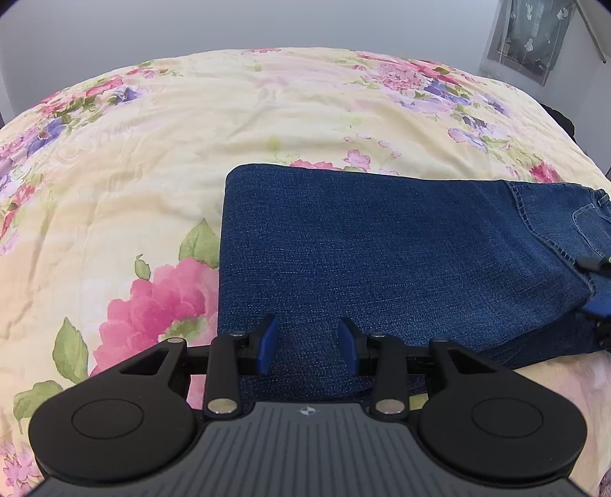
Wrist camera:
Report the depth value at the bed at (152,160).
The camera is 27.0 centimeters from the bed at (152,160).
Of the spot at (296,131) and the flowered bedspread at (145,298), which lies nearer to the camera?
The flowered bedspread at (145,298), by the look of it.
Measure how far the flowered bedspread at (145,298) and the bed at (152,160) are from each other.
Best guess: 17.0 centimeters.
